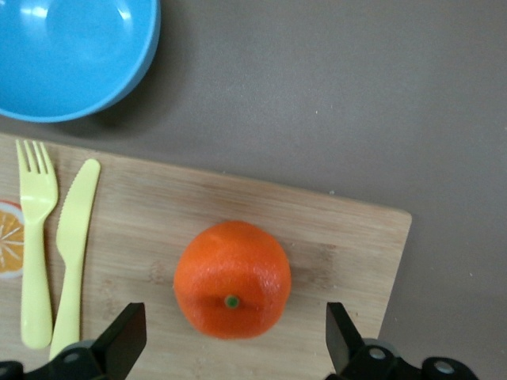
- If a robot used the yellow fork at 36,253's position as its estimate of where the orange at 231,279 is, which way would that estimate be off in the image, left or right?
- left
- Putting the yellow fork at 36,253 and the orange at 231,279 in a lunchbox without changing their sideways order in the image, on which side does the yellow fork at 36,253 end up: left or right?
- left
